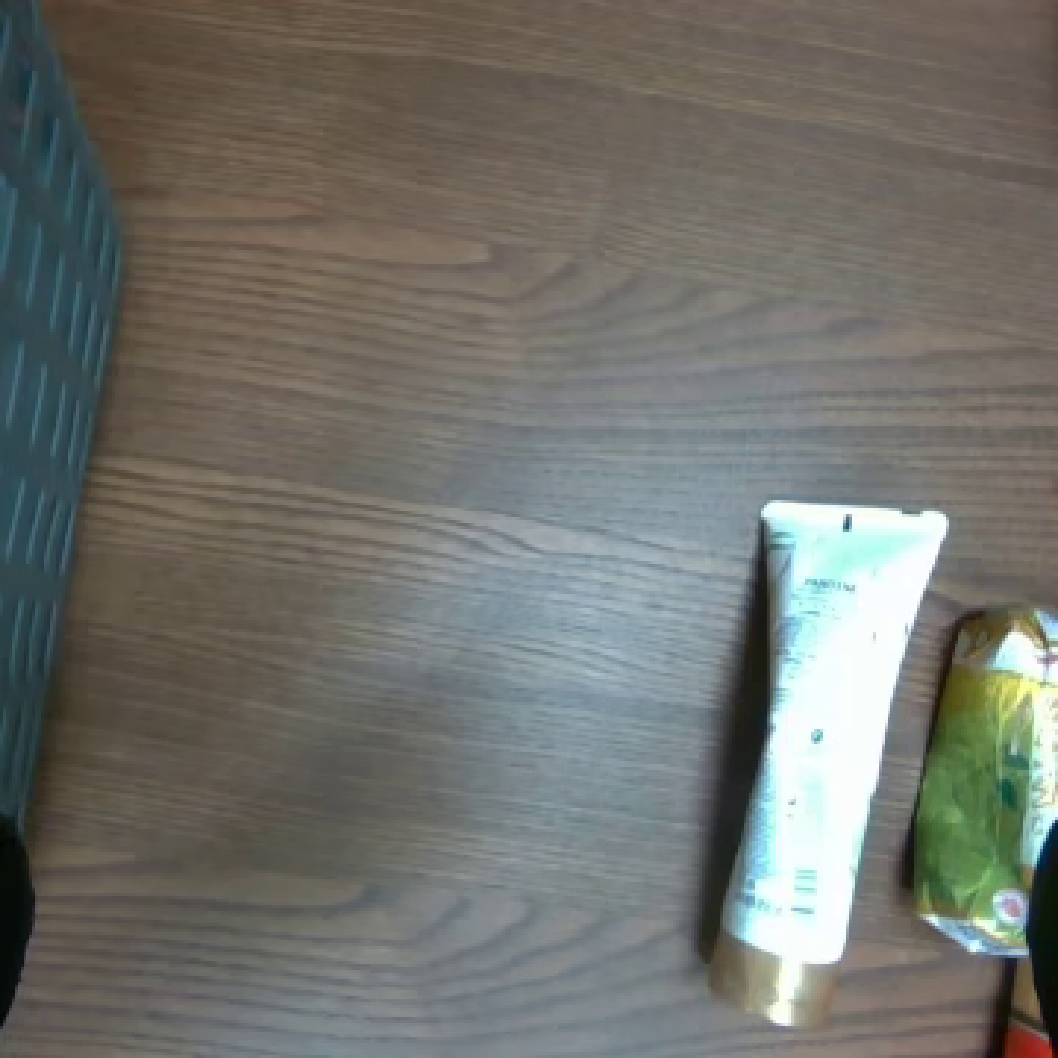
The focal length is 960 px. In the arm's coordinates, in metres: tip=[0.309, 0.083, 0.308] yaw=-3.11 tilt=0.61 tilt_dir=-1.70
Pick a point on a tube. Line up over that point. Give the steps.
Tube: at (847, 553)
Where the gripper would land: (429, 716)
Error right in the picture: about 0.170 m
Error up in the picture: about 0.070 m
Picture right, in the arm's axes = (cos(yaw), sin(yaw)) = (cos(-3.11), sin(-3.11)) = (-1.000, -0.032)
Picture up, in the arm's axes = (-sin(yaw), cos(yaw)) = (0.032, -1.000)
Move = error right * picture right + error up * picture up = 0.170 * (-1.000, -0.032) + 0.070 * (0.032, -1.000) = (-0.168, -0.075) m
Goal = tip + move = (0.309, 0.083) + (-0.168, -0.075) = (0.141, 0.008) m
Distance to move = sqrt((-0.168)^2 + (-0.075)^2) = 0.184 m
Already lined up (within 0.02 m)? 0.184 >= 0.02, so no
